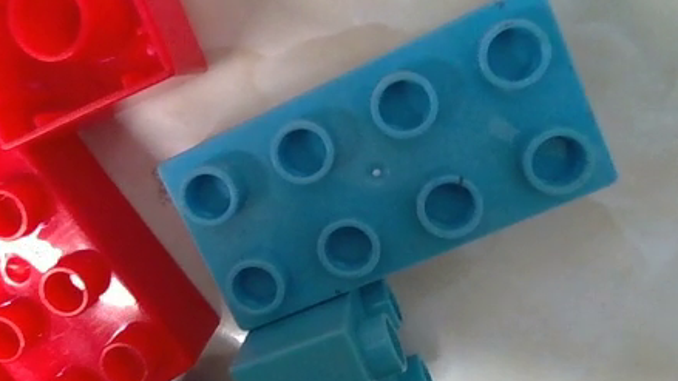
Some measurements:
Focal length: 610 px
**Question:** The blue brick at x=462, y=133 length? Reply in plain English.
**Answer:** Physically, the blue brick at x=462, y=133 is about 6.2 centimeters in length.

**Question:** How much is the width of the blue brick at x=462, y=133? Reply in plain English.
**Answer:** In reality, the blue brick at x=462, y=133 is 3.0 centimeters wide.

